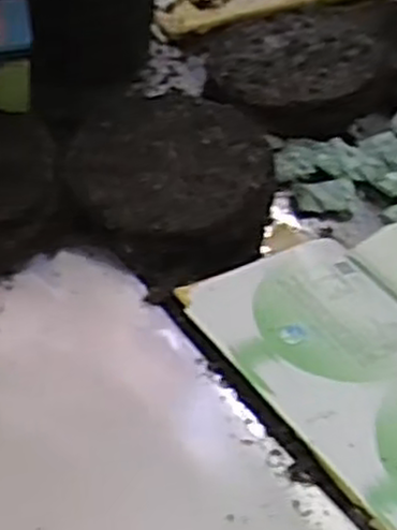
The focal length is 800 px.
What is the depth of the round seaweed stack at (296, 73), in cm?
95.8
